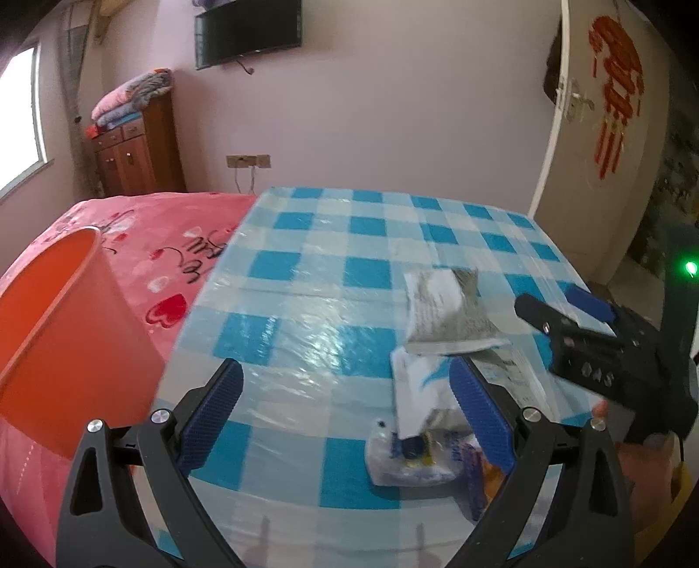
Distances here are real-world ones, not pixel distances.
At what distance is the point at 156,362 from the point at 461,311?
29.7 centimetres

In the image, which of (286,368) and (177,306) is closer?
(286,368)

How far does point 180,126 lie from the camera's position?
144.9 centimetres

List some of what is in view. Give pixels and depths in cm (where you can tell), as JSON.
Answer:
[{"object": "table", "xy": [332, 279], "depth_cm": 30.8}, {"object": "orange bin", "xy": [65, 349]}]

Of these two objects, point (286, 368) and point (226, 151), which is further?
point (226, 151)

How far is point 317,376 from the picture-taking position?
21.7 cm

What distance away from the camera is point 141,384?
6.84 inches

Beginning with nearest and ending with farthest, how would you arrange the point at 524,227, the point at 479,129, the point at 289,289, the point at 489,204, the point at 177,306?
the point at 289,289 < the point at 177,306 < the point at 524,227 < the point at 479,129 < the point at 489,204

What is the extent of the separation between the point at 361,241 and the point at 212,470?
0.323m

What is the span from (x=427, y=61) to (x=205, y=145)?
153.7cm

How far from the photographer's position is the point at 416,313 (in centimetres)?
22.9

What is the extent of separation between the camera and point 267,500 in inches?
5.34

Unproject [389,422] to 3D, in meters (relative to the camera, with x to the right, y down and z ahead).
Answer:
(0.034, 0.108, 0.189)

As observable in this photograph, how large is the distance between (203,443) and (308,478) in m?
0.119

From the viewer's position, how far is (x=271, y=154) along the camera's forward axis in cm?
151.2

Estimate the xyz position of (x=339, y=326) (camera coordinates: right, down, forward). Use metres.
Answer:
(-0.006, 0.040, 0.259)

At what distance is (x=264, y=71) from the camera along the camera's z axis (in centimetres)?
114.2

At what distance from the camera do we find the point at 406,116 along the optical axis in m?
1.201
